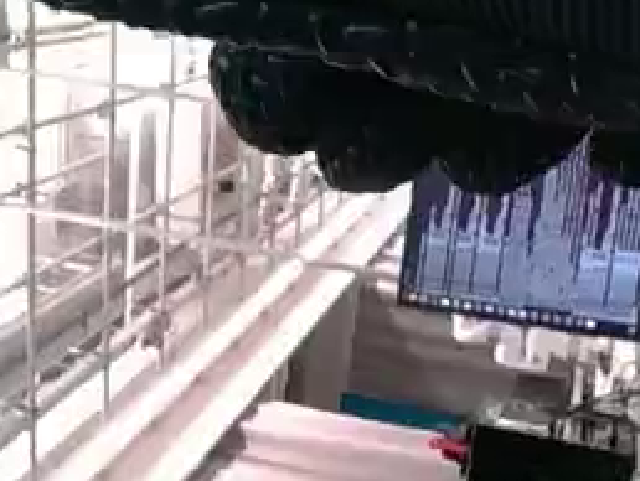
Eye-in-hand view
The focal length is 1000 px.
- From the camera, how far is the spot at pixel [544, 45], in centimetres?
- 6.5 centimetres
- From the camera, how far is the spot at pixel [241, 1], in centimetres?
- 7.2 centimetres
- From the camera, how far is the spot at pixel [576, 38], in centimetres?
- 6.3 centimetres
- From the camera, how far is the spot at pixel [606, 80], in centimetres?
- 6.4 centimetres
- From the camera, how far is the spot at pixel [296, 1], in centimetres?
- 7.0 centimetres
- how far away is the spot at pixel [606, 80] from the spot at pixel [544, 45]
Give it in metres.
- 0.005 metres
